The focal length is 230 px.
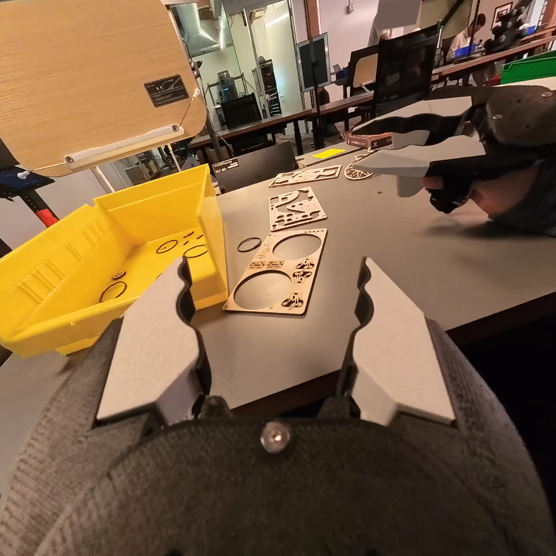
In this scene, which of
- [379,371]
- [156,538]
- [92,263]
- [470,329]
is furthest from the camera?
[92,263]

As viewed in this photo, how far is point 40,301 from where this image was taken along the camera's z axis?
25.0 centimetres

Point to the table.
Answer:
(391,270)

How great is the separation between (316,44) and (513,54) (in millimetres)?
2037

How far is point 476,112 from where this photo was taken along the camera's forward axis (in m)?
0.209

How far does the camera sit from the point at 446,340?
0.257 ft

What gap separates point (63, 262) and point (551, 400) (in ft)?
1.545

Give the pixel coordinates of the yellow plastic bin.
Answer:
[216,237]

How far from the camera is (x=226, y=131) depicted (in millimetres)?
2359

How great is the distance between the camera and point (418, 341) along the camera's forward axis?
7.7cm

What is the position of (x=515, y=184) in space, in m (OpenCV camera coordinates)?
(0.210, -0.083, 0.206)

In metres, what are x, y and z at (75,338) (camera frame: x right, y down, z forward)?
(-0.192, 0.057, 0.220)

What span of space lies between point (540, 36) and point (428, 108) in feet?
18.387

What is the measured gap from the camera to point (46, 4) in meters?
0.367

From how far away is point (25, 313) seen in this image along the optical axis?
0.760 ft

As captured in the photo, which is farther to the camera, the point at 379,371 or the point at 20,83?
the point at 20,83

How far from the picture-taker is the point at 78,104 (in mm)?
405

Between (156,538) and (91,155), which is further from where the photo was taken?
(91,155)

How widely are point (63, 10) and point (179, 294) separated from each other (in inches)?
23.60
